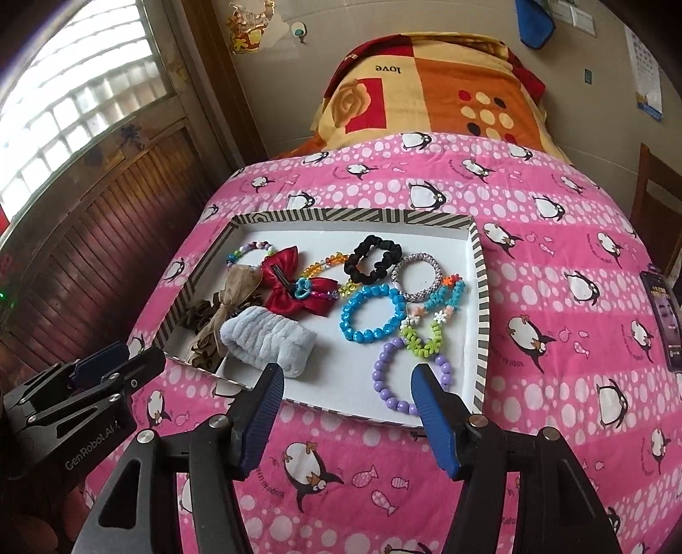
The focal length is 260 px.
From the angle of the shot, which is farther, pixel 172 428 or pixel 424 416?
pixel 172 428

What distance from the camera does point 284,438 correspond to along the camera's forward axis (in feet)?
0.65

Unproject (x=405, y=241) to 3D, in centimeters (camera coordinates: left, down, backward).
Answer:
(-7.4, -7.2, -30.0)

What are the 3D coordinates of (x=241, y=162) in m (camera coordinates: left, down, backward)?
(0.308, -0.423, -0.672)

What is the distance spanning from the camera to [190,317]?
0.26m

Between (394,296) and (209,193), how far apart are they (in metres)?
0.62

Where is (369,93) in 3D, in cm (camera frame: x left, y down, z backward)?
(-5.5, -43.1, -41.5)

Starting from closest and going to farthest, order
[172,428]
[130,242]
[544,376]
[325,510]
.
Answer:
[325,510]
[544,376]
[172,428]
[130,242]

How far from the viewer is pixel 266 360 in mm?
211

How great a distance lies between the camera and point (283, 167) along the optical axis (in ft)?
1.51

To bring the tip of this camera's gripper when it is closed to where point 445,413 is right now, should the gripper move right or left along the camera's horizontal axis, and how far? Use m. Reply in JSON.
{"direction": "right", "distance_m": 0.033}

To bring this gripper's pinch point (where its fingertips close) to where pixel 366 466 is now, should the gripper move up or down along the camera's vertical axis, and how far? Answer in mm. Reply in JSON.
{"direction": "down", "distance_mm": 89}

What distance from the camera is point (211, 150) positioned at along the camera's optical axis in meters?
0.57

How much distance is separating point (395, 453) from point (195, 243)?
413 millimetres

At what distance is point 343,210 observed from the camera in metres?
0.30

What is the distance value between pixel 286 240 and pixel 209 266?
4.44 inches

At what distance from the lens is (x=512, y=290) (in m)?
0.24

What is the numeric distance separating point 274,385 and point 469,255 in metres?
0.25

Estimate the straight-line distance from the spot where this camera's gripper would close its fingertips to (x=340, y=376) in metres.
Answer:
0.10

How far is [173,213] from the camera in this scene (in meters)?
0.50

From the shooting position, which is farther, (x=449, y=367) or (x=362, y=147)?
(x=362, y=147)

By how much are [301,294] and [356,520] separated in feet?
0.70

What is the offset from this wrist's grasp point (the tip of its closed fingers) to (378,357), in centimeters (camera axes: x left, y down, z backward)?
(-2.9, 1.0, -9.1)

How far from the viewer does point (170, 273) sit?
351 millimetres

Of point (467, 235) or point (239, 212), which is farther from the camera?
point (239, 212)

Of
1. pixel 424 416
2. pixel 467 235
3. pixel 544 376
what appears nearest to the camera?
pixel 424 416

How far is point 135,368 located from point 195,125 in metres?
0.67
